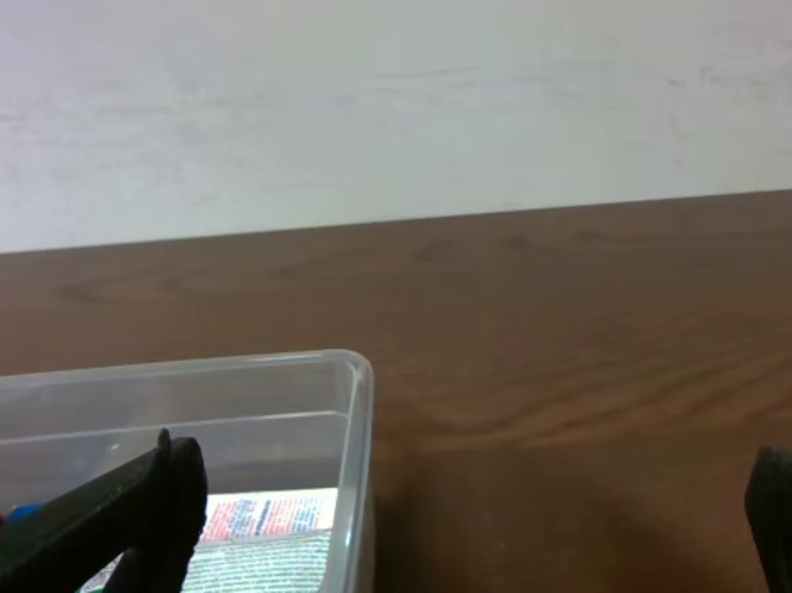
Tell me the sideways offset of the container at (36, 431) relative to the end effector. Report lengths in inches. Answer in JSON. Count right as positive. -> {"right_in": -9.0}
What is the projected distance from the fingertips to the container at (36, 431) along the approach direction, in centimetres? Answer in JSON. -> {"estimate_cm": 15.1}
